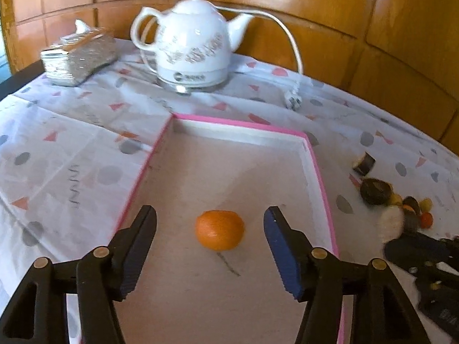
Find the true width of the orange. [meters]
~0.040m
How far into the scene is the white kettle, counting from the camera, in meters?
~0.339m
How far into the scene is the tissue box, counting from the camera, in meters?
~0.395m
